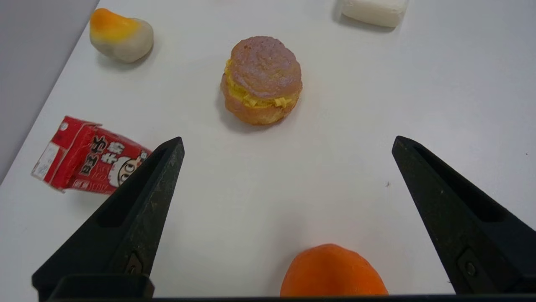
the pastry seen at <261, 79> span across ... 68 mm
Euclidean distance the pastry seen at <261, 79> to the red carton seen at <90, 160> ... 145 mm
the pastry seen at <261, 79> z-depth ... 220 mm
